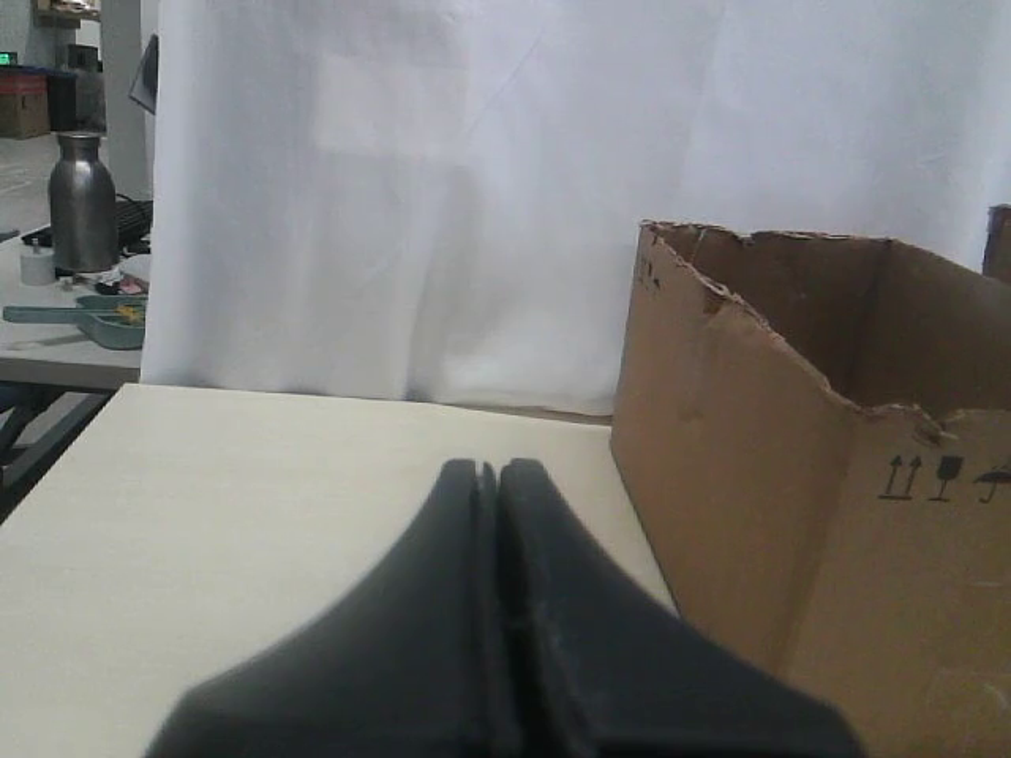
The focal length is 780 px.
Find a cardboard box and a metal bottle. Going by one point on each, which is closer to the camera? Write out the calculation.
Cardboard box: at (819, 488), depth ≈ 30.9 cm
Metal bottle: at (82, 193), depth ≈ 91.4 cm
Depths: 30.9 < 91.4
Closer to the camera: cardboard box
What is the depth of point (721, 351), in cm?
41.2
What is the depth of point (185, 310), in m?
0.649
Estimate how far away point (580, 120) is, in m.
0.617
